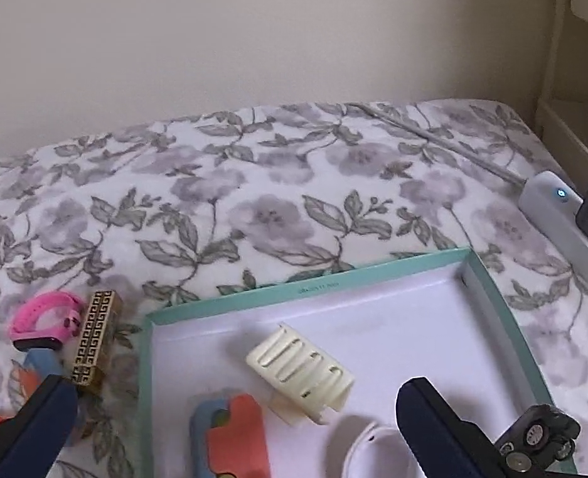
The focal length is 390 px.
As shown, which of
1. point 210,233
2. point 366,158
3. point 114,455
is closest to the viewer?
point 114,455

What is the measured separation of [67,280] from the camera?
0.288 m

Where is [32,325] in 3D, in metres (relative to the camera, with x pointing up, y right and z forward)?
(-0.069, -0.210, 0.254)

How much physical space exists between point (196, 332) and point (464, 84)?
1.544ft

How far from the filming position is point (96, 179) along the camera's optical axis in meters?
0.392

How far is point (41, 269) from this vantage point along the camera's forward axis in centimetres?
29.8

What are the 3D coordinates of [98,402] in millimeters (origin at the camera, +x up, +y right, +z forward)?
(-108, -126, 214)

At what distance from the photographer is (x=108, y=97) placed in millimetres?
445

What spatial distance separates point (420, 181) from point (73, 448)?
358 mm

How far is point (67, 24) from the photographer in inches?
14.66

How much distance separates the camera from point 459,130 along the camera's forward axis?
41.6cm

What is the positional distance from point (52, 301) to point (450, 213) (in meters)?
0.344

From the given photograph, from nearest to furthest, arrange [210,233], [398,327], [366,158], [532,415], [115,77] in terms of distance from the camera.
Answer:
[532,415], [398,327], [210,233], [366,158], [115,77]

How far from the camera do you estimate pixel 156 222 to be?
328mm

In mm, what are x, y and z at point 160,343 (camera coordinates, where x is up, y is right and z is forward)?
(-70, -88, 240)

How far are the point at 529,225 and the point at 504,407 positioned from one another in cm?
17.7

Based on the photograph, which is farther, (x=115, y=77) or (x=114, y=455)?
(x=115, y=77)

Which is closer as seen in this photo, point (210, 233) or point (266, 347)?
point (266, 347)

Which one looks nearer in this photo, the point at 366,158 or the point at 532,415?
the point at 532,415

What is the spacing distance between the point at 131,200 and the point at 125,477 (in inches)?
10.20

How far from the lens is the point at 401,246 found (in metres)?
0.297

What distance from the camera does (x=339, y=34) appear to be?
425mm

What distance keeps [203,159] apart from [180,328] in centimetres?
20.8
